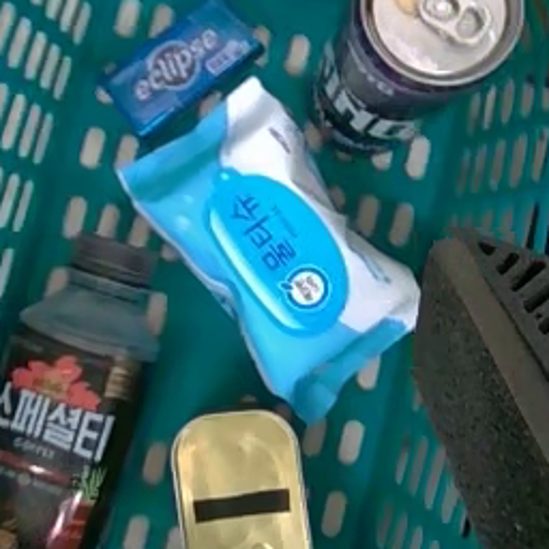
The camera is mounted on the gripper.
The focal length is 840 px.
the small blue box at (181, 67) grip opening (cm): 4.0
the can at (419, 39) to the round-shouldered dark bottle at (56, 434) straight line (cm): 21.6
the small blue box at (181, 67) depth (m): 0.413
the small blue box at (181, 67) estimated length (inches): 3.0
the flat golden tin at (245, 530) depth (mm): 365
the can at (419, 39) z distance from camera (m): 0.281
